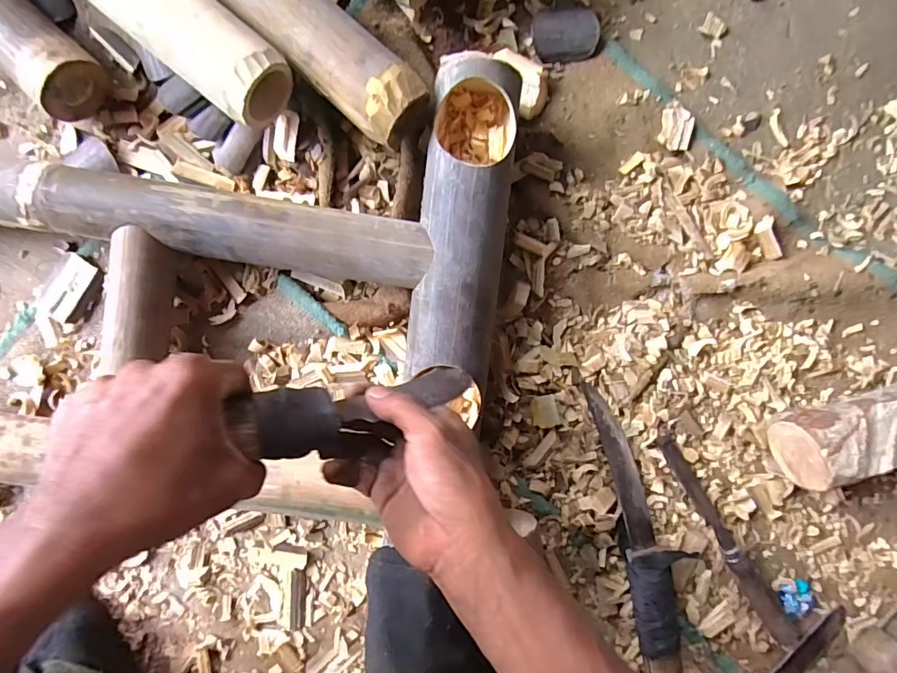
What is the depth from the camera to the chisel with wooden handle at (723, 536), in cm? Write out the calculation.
Edges: (657, 440), (794, 647)
True size across the line of sight ≈ 25.4 cm
Size in pixels = √((794 - 657)² + (647 - 440)²) = 248 px
Focal length ≈ 490 px
Depth = focal length · true size / size in pixels = 490 · 25.4 / 248 = 50.2 cm
